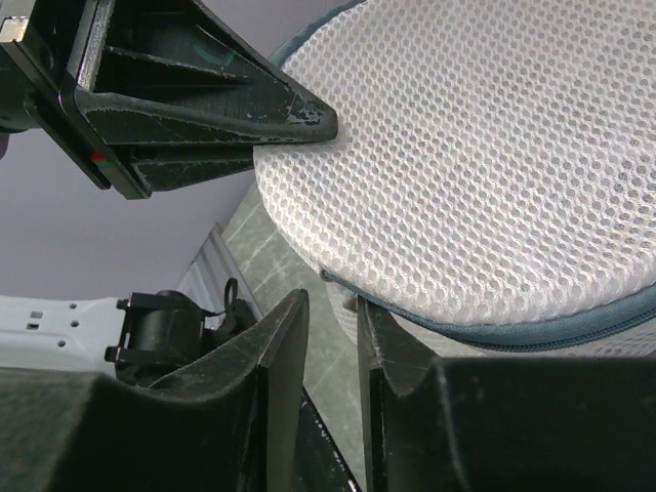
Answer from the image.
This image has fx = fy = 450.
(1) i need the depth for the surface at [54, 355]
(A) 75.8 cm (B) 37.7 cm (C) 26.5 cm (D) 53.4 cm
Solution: (B)
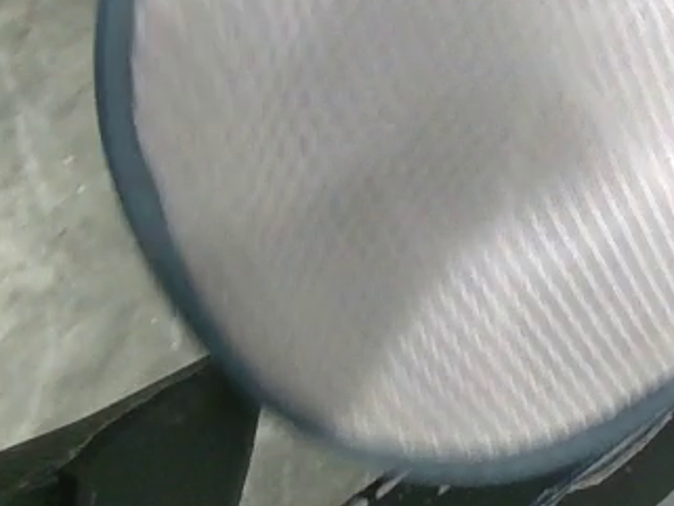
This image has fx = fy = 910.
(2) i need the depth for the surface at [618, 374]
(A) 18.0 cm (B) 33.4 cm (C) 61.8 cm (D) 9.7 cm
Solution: (A)
